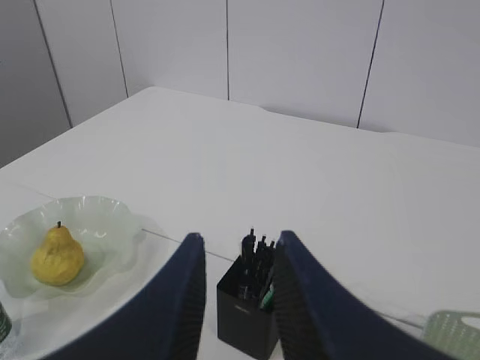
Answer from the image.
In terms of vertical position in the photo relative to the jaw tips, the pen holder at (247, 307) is further down.
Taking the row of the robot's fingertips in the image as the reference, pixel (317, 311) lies below it.
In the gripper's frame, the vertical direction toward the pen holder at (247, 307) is down.
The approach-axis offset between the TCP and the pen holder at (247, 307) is 22 centimeters.
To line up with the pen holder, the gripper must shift right.
